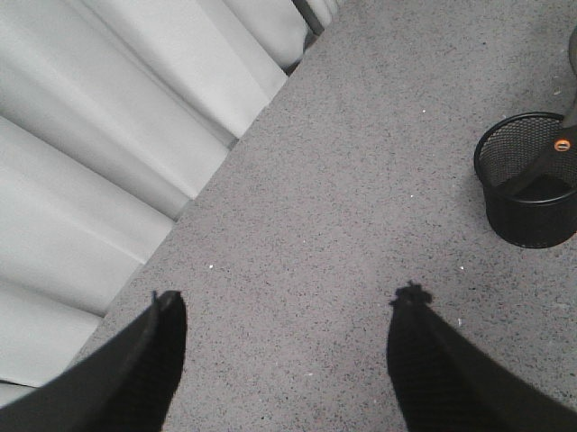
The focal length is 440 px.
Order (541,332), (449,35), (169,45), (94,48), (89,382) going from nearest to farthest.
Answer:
(89,382), (541,332), (94,48), (169,45), (449,35)

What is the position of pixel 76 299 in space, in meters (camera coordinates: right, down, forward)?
(-0.280, 0.133, 0.589)

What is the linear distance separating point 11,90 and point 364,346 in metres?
0.43

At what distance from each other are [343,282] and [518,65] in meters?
0.33

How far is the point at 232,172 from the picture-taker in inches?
25.06

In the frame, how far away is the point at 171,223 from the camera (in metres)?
0.63

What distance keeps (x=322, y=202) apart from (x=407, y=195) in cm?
10.2

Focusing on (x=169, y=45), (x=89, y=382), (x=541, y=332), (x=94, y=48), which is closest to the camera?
(x=89, y=382)

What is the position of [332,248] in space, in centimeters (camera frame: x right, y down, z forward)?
(4.9, 5.8, 50.7)

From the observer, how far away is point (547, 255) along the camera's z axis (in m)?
0.41

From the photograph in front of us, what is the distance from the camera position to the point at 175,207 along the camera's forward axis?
0.64 metres

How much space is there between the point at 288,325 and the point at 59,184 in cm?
29.1

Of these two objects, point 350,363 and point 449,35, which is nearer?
point 350,363

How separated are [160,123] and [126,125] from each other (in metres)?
0.05

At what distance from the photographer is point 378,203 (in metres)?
0.51

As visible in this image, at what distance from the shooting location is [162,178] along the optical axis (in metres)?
0.60

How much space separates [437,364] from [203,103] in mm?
572

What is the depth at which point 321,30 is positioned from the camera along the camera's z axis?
29.14 inches

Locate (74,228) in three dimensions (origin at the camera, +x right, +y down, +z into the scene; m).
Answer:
(-0.250, 0.035, 0.522)

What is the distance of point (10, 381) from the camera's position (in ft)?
1.74

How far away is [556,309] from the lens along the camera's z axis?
0.39m

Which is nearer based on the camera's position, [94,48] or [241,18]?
[94,48]
